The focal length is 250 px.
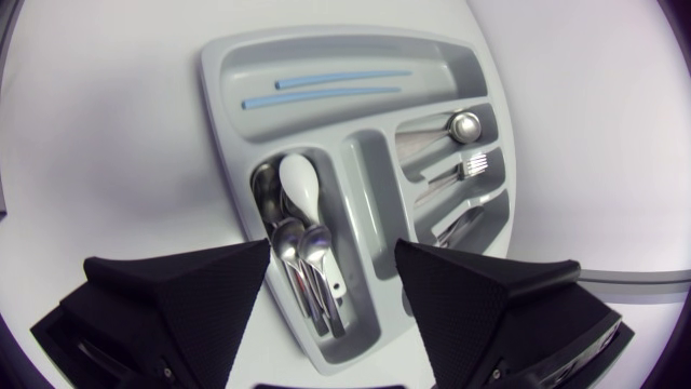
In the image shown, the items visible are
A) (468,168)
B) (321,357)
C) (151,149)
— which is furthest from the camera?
(468,168)

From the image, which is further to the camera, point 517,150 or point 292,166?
point 517,150

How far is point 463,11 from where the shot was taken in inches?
16.58

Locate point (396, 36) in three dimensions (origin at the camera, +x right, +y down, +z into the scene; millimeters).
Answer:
(58, -139, 200)

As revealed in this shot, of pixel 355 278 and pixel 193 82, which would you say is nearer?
pixel 193 82

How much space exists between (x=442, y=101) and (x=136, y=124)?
353 mm

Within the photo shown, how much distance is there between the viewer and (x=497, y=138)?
0.973 feet

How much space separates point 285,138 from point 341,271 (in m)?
0.124

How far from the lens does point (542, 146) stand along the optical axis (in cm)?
47.7

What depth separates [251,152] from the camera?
0.145 meters

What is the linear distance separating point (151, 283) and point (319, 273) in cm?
16.9

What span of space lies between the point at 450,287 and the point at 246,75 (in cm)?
19.2

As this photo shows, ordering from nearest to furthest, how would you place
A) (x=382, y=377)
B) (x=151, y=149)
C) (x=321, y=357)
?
(x=151, y=149) → (x=321, y=357) → (x=382, y=377)

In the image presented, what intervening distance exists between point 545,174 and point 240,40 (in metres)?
0.740

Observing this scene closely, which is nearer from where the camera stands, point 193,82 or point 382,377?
point 193,82

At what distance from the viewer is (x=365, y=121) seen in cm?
18.0

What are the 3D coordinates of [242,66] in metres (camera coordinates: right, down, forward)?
(-0.072, -0.089, 0.165)

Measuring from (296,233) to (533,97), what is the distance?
65.4 cm

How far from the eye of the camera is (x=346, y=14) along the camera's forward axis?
0.232 m

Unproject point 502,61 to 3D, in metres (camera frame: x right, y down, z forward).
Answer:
(0.438, -0.318, 0.477)

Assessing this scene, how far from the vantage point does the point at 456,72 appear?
32.1 cm

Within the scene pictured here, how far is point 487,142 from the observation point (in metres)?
0.296

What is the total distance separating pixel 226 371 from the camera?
6.3 cm
